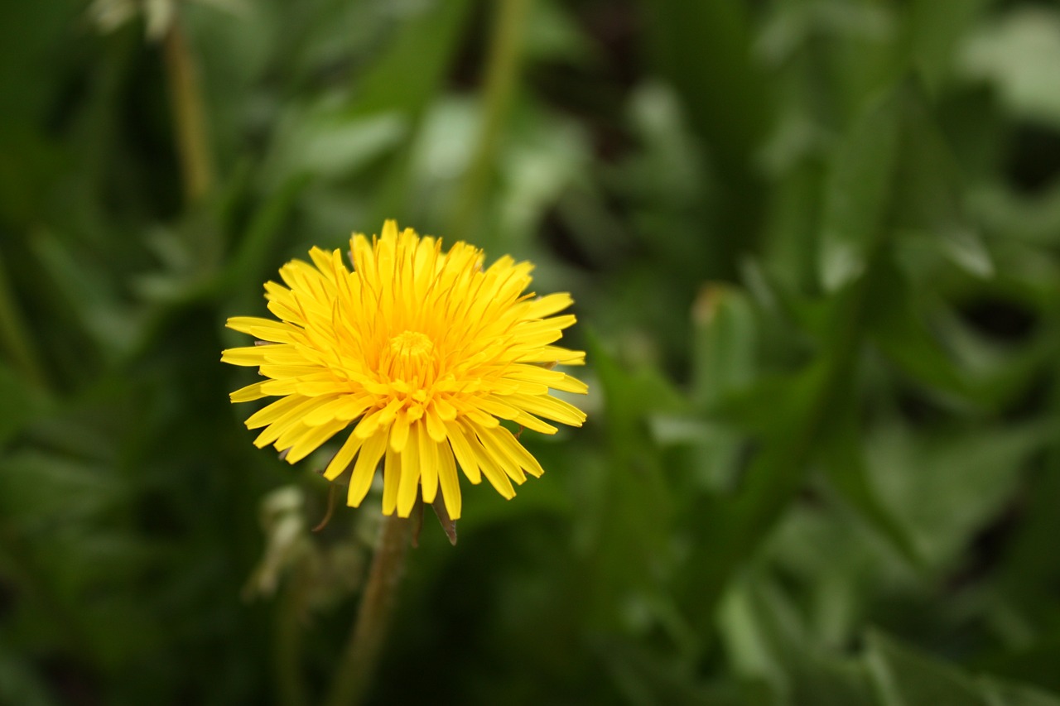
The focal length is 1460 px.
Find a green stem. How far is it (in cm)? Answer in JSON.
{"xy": [188, 114], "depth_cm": 23.9}
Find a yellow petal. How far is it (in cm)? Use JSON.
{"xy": [364, 468], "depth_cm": 16.2}
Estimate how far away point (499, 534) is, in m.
0.25
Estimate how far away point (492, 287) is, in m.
0.17
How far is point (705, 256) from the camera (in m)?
0.32
